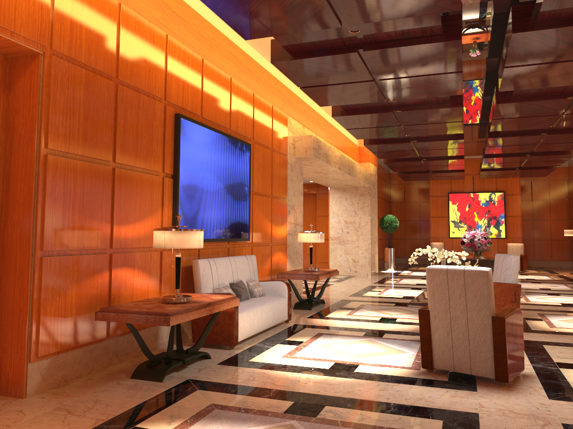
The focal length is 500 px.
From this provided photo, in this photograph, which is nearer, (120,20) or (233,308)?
(120,20)

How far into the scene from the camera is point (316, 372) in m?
4.42

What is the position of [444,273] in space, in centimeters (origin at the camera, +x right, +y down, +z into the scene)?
(136, 68, 426)

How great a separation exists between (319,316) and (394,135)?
4457 millimetres

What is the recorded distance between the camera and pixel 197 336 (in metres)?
5.38

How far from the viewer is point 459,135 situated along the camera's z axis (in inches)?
420

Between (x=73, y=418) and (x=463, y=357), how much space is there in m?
3.06

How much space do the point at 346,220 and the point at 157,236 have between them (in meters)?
11.5

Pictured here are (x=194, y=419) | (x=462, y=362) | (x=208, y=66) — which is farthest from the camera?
(x=208, y=66)

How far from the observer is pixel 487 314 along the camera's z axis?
405cm

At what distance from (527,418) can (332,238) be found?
12281 millimetres

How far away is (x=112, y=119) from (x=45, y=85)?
0.78 metres

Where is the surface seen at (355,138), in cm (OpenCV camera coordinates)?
(209, -170, 1509)

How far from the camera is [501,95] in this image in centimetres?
774

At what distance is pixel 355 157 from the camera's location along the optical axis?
15.0m

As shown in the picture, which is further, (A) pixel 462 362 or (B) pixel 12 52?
(A) pixel 462 362

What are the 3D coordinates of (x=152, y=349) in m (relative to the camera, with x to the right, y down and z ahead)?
(-1.40, 1.62, 5.18)

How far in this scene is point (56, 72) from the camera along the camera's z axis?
3.98 meters

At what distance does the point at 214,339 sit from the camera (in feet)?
17.4

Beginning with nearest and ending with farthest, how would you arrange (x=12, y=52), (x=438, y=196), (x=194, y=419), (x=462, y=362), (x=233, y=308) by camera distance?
(x=194, y=419) → (x=12, y=52) → (x=462, y=362) → (x=233, y=308) → (x=438, y=196)

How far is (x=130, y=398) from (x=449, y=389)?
247cm

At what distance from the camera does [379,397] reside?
3.74 meters

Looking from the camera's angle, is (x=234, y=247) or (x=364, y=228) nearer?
(x=234, y=247)
